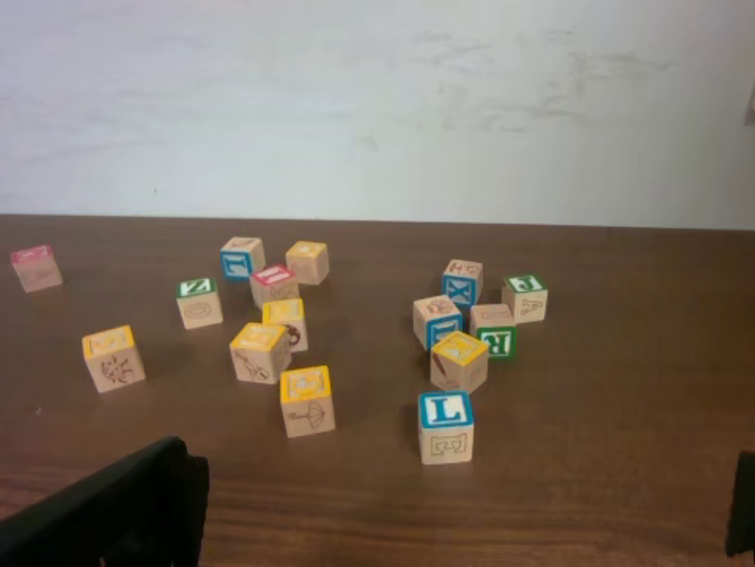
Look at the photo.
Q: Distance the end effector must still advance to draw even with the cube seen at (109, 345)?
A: About 23.4 cm.
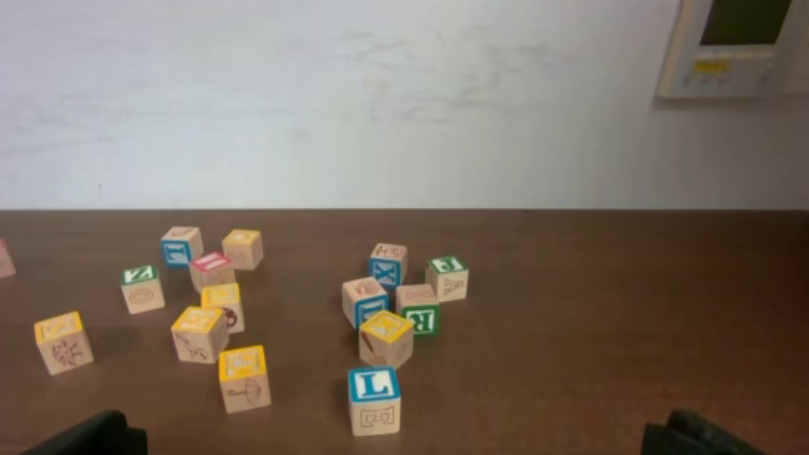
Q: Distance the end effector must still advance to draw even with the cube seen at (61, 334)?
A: About 22.9 cm.
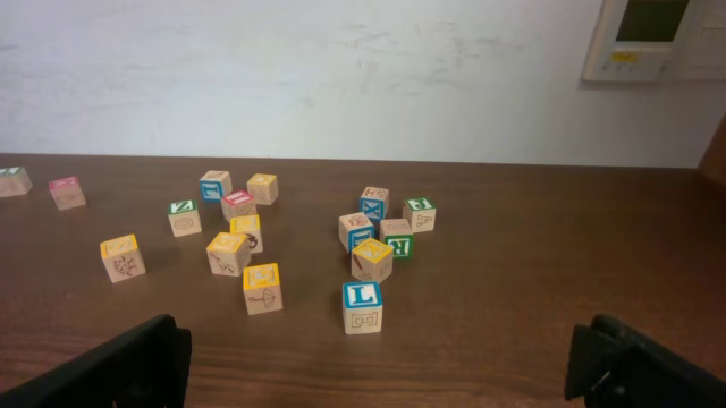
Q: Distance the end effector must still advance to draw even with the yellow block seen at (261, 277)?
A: About 19.6 cm.
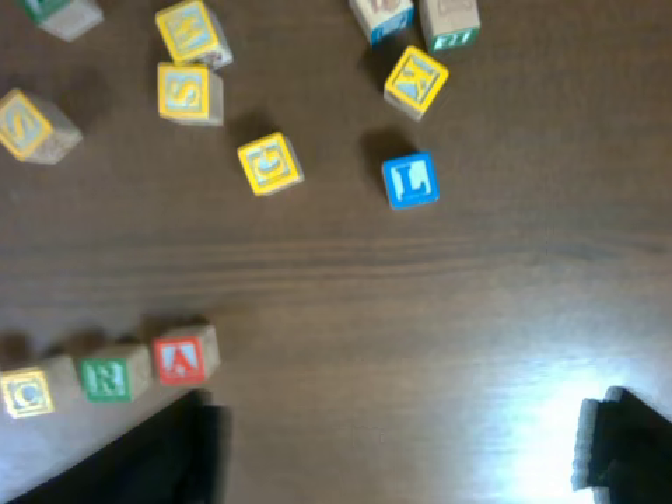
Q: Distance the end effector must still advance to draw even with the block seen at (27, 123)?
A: About 21.6 cm.
